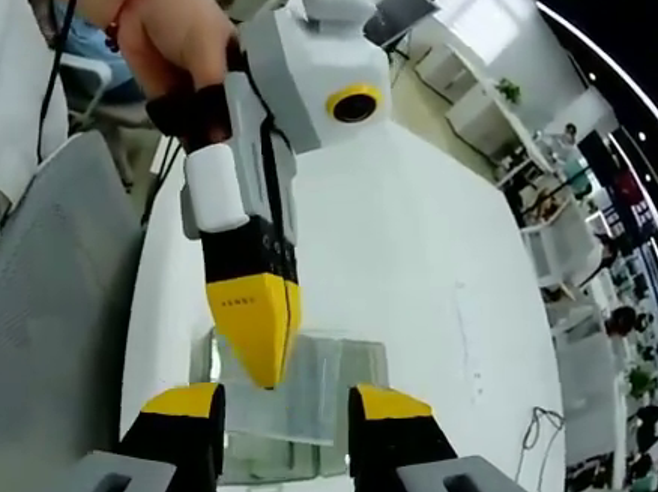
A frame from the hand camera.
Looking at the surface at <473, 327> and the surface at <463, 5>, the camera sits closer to the surface at <473, 327>.
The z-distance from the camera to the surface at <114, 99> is seventy-four centimetres.
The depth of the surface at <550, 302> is one hundred seventy-six centimetres.
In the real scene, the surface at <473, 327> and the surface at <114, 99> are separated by one hundred sixteen centimetres, point to point.
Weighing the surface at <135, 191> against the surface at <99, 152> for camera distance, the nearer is the surface at <99, 152>.
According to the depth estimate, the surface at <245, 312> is twelve centimetres from the camera.
